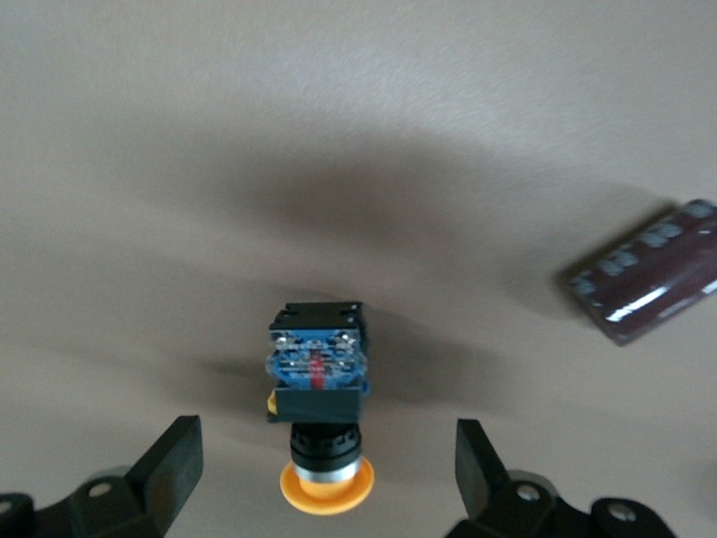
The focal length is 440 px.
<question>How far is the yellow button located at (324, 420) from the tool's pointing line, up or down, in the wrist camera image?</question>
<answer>up: 3 mm</answer>
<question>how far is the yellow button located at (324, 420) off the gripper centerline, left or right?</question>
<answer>left: 3 mm</answer>
